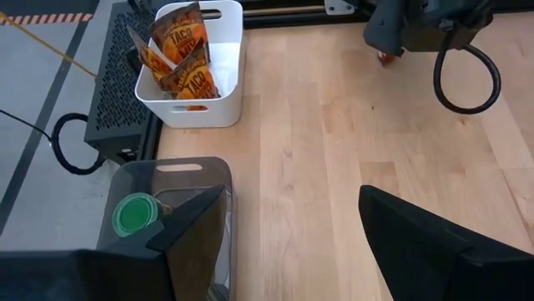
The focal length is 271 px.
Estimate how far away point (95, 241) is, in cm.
118.2
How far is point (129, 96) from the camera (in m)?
0.811
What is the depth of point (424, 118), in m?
0.404
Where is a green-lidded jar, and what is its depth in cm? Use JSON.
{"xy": [136, 212], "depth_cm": 25.7}
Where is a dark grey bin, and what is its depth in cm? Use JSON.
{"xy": [180, 171], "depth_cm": 33.5}
